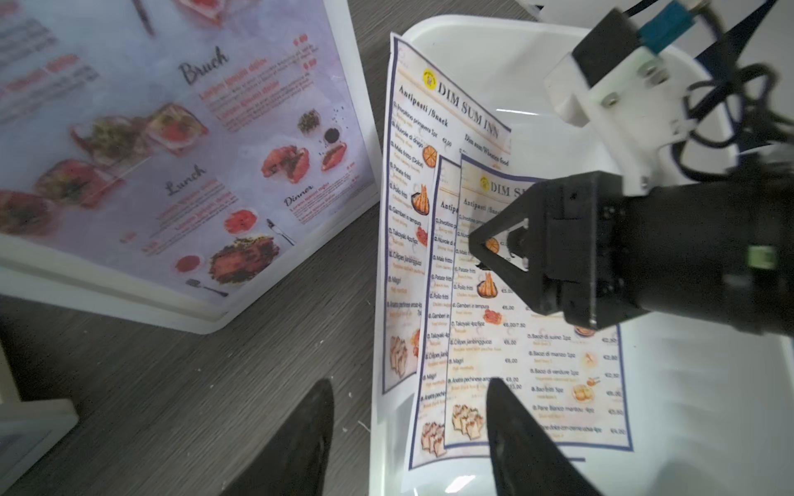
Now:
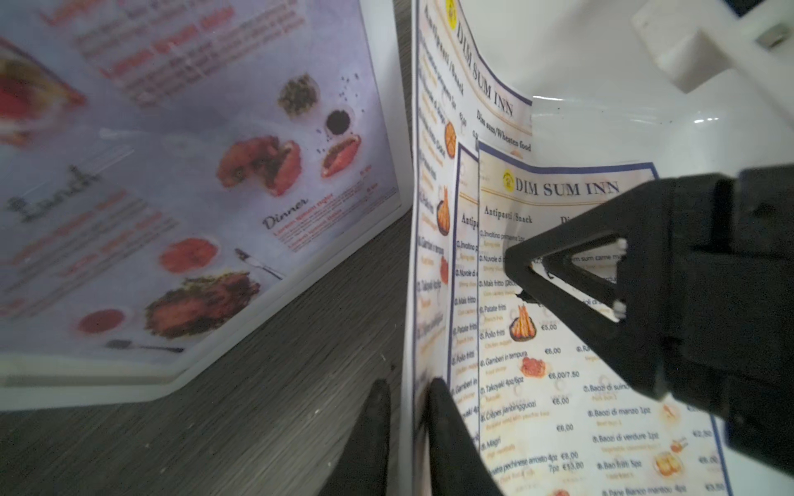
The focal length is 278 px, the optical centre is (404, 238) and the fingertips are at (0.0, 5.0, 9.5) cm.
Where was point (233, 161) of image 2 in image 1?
[270, 161]
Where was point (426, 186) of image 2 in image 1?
[398, 181]
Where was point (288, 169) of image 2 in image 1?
[301, 165]
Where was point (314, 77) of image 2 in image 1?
[318, 111]
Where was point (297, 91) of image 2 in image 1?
[308, 119]
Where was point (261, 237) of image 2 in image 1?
[282, 211]
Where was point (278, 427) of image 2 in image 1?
[294, 353]
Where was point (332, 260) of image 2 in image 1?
[329, 232]
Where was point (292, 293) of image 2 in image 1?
[301, 257]
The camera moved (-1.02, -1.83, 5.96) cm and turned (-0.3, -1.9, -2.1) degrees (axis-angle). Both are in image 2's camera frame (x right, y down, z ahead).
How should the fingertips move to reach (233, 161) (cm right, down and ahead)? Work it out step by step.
Match in image 1: (270, 161)
Lens distortion: small
Without the rotation = (270, 161) rotated by (0.3, 1.9, 2.1) degrees = (284, 156)
Disparity in x = 284 - 233 = 51 px
Pixels from centre = 284 - 404 = -120 px
Depth = (focal length × move right - pixels from centre × move ahead) / disparity = (278 × (-1.02) - (-120) × 5.96) / 51 = (-283.56 - (-715.2)) / 51 = 431.64 / 51 = 8.5 cm
Right of the camera = (x - centre x) × depth / focal length = (233 - 404) × 8.5 / 278 = -5.2 cm
Down from the camera = (y - centre y) × depth / focal length = (161 - 238) × 8.5 / 278 = -2.4 cm
Offset = (right, down, depth) - fingertips = (-5.2, -2.4, 8.5) - (0.0, 5.0, 9.5) = (-5.2, -7.4, -1.0) cm
Is that point where the fingertips would close? no
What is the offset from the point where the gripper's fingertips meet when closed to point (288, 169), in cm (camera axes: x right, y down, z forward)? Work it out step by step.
Match in image 1: (301, 165)
Lens distortion: small
Without the rotation = (301, 165) rotated by (0.3, 1.9, 2.1) degrees = (314, 161)
Disparity in x = 314 - 288 = 26 px
Pixels from centre = 314 - 404 = -90 px
Depth = (focal length × move right - pixels from centre × move ahead) / disparity = (278 × (-1.02) - (-90) × 5.96) / 26 = (-283.56 - (-536.4)) / 26 = 252.84 / 26 = 9.7 cm
Right of the camera = (x - centre x) × depth / focal length = (288 - 404) × 9.7 / 278 = -4.0 cm
Down from the camera = (y - centre y) × depth / focal length = (169 - 238) × 9.7 / 278 = -2.4 cm
Offset = (right, down, depth) - fingertips = (-4.0, -2.4, 9.7) - (0.0, 5.0, 9.5) = (-4.0, -7.4, 0.2) cm
Is that point where the fingertips would close? no
